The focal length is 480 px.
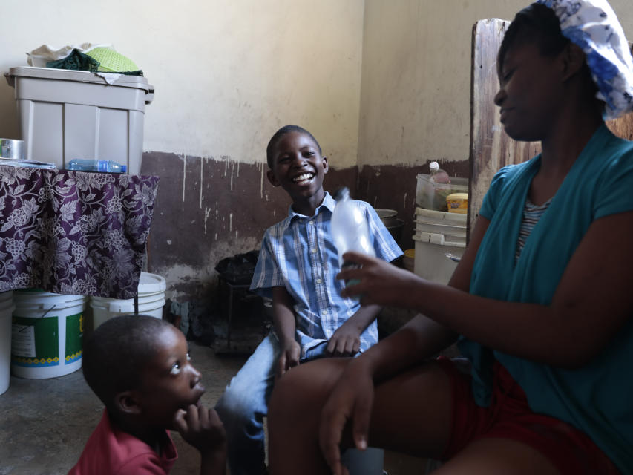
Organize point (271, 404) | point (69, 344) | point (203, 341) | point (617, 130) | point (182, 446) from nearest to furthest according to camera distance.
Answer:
1. point (271, 404)
2. point (617, 130)
3. point (182, 446)
4. point (69, 344)
5. point (203, 341)

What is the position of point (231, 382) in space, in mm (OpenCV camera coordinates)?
(-248, 425, 1411)

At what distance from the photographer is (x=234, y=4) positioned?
137 inches

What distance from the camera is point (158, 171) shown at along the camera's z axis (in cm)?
334

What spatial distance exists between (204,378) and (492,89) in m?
2.06

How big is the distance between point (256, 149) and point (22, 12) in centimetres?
164

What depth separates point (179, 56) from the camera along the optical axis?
3333 millimetres

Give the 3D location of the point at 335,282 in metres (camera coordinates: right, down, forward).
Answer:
(0.06, 0.15, 1.60)

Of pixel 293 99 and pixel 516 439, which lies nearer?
pixel 516 439

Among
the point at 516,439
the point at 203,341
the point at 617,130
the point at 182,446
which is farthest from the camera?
the point at 203,341

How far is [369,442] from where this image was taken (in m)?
0.89

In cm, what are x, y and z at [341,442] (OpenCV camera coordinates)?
(5, 37, 87)

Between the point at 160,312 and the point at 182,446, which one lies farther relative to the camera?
the point at 160,312

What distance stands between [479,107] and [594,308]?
3.04ft

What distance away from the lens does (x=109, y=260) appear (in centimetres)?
230

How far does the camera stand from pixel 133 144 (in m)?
2.57

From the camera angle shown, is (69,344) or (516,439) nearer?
(516,439)

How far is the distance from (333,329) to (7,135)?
8.23ft

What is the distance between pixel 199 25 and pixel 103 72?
1132mm

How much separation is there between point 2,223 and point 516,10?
8.57ft

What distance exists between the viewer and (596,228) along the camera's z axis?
0.71 m

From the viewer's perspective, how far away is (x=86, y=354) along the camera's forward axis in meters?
1.09

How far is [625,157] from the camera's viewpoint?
740mm
